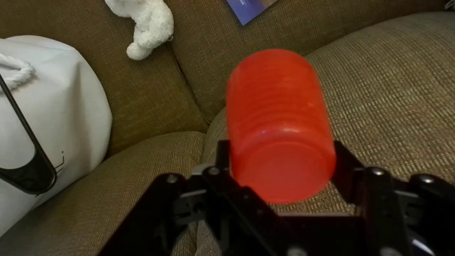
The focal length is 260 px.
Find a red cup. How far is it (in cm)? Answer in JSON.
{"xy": [283, 157], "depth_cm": 13.8}
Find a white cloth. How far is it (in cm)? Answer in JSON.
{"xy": [60, 99], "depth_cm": 47.8}
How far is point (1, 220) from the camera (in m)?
0.37
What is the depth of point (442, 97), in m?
0.27
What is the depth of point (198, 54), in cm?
57.4
